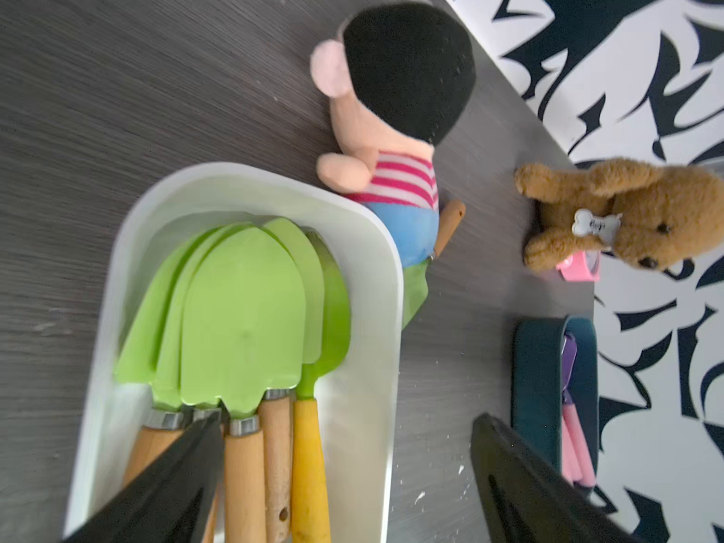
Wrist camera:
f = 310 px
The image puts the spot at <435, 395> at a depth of 0.343 metres.
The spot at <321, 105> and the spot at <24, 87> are 0.177 metres apart.
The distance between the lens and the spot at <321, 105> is 0.247 metres.
